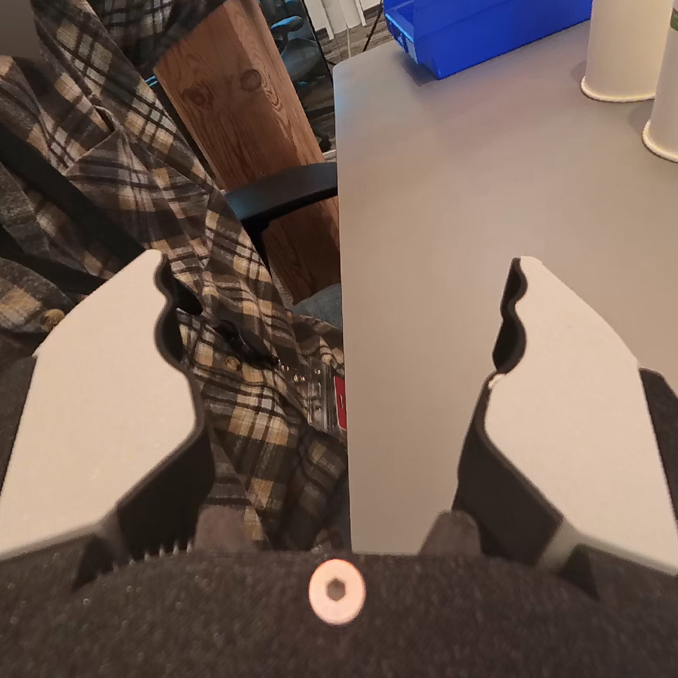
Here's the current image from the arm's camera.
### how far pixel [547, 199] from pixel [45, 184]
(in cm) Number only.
30.5

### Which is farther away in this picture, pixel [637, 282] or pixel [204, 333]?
pixel [204, 333]

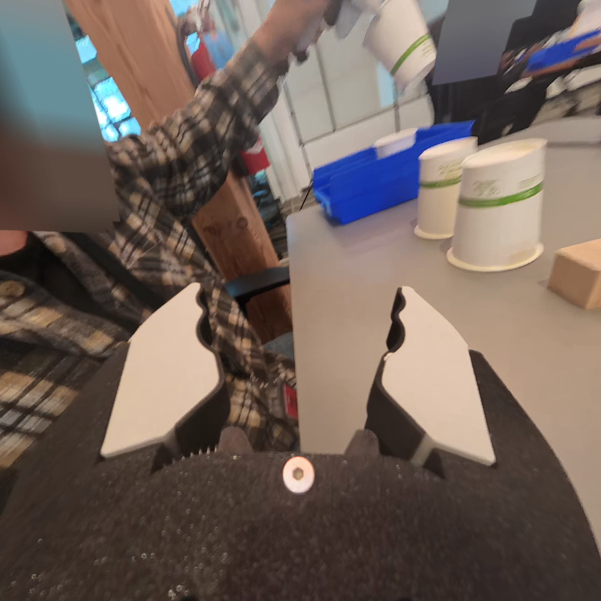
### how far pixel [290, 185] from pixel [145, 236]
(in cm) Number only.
492.4

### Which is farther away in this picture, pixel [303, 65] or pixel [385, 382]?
pixel [303, 65]

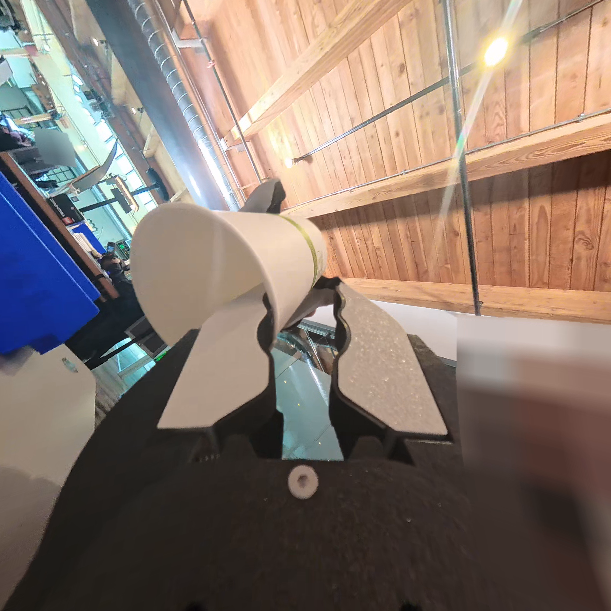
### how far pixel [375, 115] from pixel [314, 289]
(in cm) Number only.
292.0

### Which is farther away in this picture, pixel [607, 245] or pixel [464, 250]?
pixel [464, 250]

